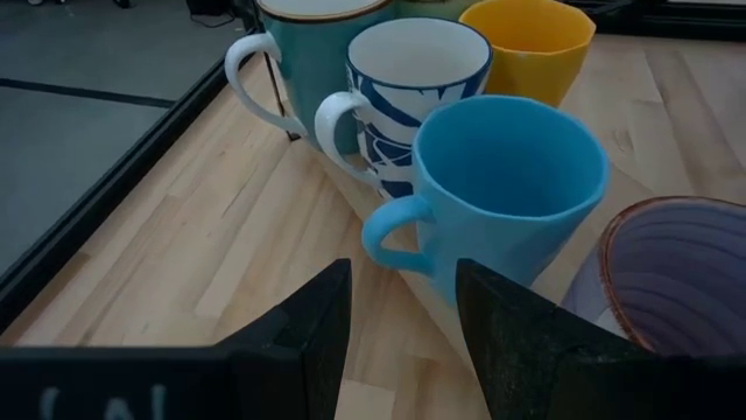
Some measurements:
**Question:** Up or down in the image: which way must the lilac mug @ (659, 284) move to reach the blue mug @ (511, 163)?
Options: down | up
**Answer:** up

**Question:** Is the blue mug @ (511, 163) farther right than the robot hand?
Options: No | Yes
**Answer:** Yes

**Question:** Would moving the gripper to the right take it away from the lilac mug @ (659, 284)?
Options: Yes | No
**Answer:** No

